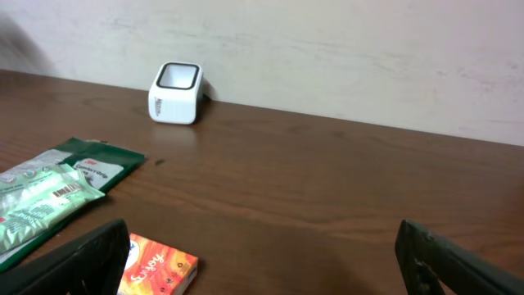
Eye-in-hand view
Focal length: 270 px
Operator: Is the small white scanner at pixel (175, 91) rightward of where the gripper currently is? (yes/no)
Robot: no
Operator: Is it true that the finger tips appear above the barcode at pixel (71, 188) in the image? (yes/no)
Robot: no
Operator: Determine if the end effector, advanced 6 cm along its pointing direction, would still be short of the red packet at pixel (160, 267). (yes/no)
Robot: yes
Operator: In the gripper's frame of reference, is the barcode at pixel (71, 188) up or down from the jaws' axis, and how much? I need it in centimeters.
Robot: down: 9.3 cm
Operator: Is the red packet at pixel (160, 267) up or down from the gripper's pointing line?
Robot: down
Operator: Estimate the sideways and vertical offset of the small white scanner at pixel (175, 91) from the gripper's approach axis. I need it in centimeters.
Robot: left: 15.6 cm, then down: 3.8 cm
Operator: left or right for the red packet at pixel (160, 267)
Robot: left
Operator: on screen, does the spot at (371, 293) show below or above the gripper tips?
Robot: below
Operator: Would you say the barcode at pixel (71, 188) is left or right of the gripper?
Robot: left
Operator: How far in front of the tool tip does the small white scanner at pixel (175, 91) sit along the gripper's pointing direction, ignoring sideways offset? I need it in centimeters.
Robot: approx. 40.8 cm
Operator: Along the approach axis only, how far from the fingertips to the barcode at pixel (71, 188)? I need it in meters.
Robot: approx. 0.174 m
